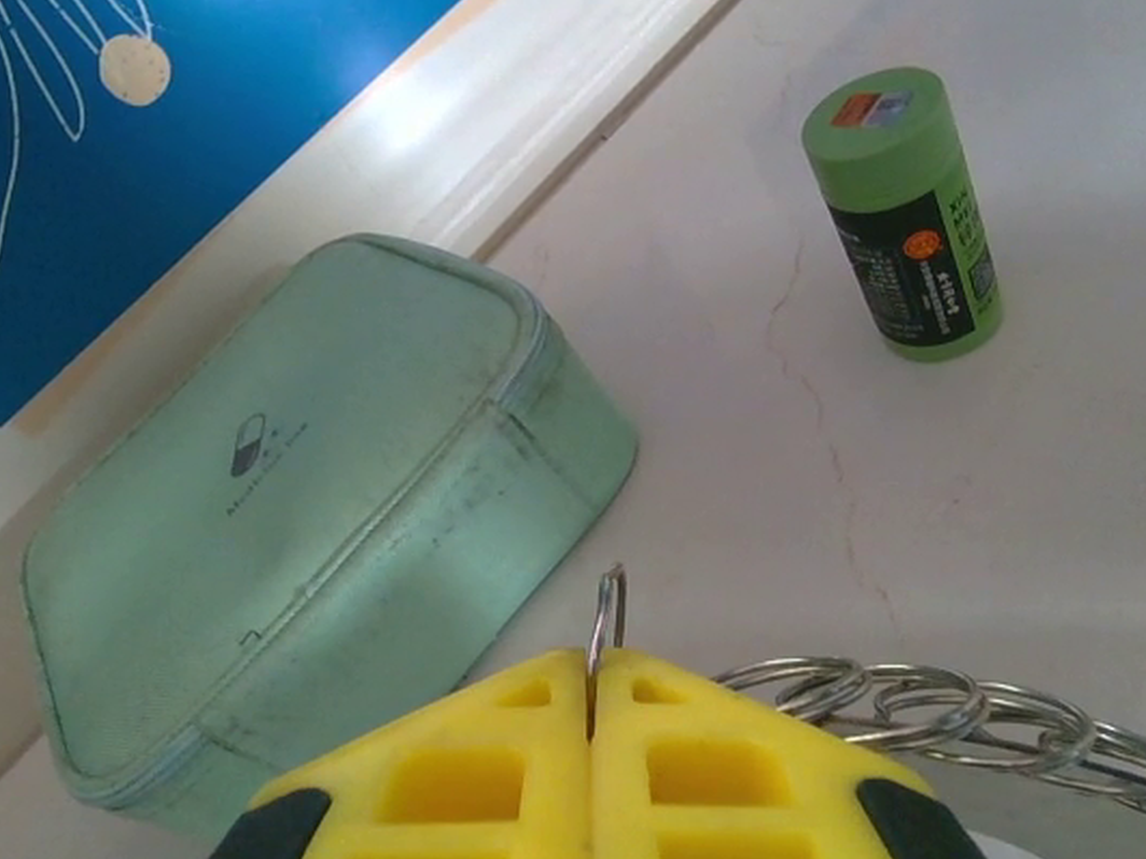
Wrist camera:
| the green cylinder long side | 0.114 m |
